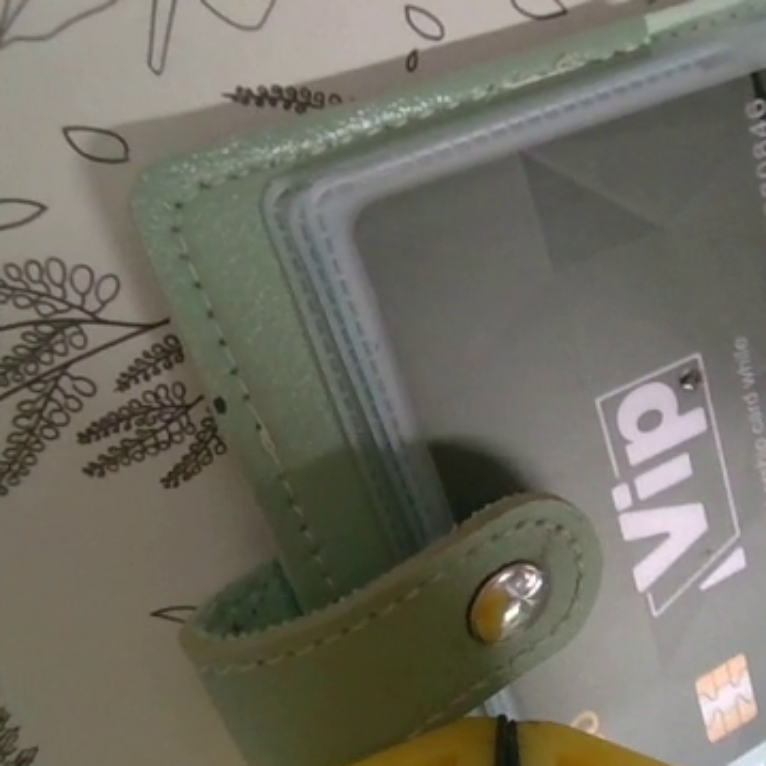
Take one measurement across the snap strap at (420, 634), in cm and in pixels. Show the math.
Real size: about 4.3 cm
Edge pixels: (216, 708), (600, 571)
Size in pixels = sqrt((600 - 216)^2 + (708 - 571)^2) = 408 px
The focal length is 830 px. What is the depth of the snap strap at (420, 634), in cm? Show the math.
Distance = focal length * real size / size in pixels = 830 * 4.3 / 408 = 8.7 cm
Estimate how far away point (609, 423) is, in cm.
9.7
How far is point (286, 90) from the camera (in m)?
0.082
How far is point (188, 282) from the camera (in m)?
0.079
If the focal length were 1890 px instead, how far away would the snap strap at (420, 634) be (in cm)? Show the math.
Distance = focal length * real size / size in pixels = 1890 * 4.3 / 408 = 19.9 cm
